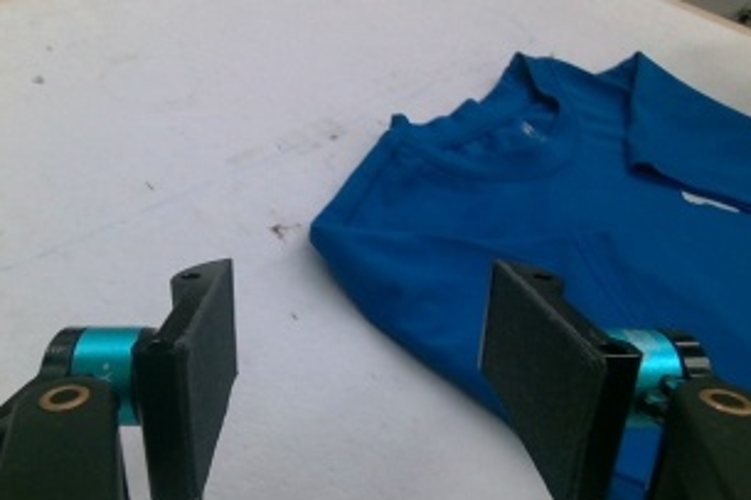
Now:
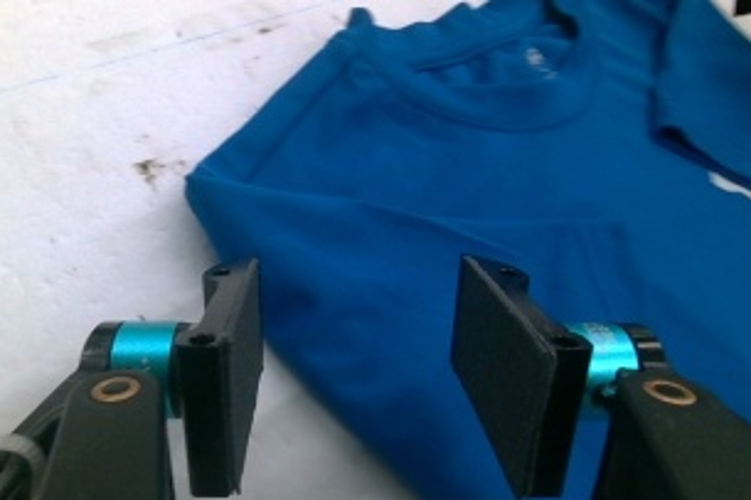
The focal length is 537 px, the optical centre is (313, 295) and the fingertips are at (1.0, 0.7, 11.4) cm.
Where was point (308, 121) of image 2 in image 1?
[374, 190]
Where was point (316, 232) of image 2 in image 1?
[395, 255]
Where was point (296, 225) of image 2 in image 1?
[381, 252]
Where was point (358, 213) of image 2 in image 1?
[421, 240]
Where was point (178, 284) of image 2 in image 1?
[311, 296]
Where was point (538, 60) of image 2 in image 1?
[530, 130]
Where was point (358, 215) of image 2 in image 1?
[422, 241]
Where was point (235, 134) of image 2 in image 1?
[330, 202]
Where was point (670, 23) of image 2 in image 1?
[632, 89]
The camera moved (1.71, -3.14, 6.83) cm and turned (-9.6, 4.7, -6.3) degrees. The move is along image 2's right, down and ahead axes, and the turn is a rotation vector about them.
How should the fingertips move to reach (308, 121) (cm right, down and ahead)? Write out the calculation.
In image 1: (374, 190)
Lens distortion: small
With the camera's turn undone = (374, 190) rotated by (9.6, -4.7, 6.3) degrees = (348, 99)
Disparity in x = 348 - 308 = 40 px
Pixels from centre = 348 - 313 = 35 px
Depth = (focal length · move right - pixels from centre · move ahead) / disparity = (537 · 1.71 - 35 · 6.83) / 40 = (918.27 - 239.05) / 40 = 679.22 / 40 = 17.0 cm
Right of the camera = (x - centre x) · depth / focal length = (308 - 313) · 17.0 / 537 = -0.2 cm
Down from the camera = (y - centre y) · depth / focal length = (121 - 295) · 17.0 / 537 = -5.5 cm
Offset = (right, down, depth) - fingertips = (-0.2, -5.5, 17.0) - (1.0, 0.7, 11.4) = (-1.2, -6.2, 5.6) cm
Between the fingers? no
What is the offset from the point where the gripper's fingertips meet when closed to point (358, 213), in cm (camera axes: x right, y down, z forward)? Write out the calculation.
In image 1: (421, 240)
Lens distortion: small
With the camera's turn undone = (421, 240) rotated by (9.6, -4.7, 6.3) degrees = (389, 158)
Disparity in y = 158 - 213 = -55 px
Pixels from centre = 158 - 295 = -137 px
Depth = (focal length · move down - pixels from centre · move ahead) / disparity = (537 · (-3.14) - (-137) · 6.83) / (-55) = (-1686.18 - (-935.71)) / (-55) = -750.47 / (-55) = 13.6 cm
Right of the camera = (x - centre x) · depth / focal length = (358 - 313) · 13.6 / 537 = 1.1 cm
Down from the camera = (y - centre y) · depth / focal length = (213 - 295) · 13.6 / 537 = -2.1 cm
Offset = (right, down, depth) - fingertips = (1.1, -2.1, 13.6) - (1.0, 0.7, 11.4) = (0.1, -2.8, 2.2) cm
Between the fingers? no
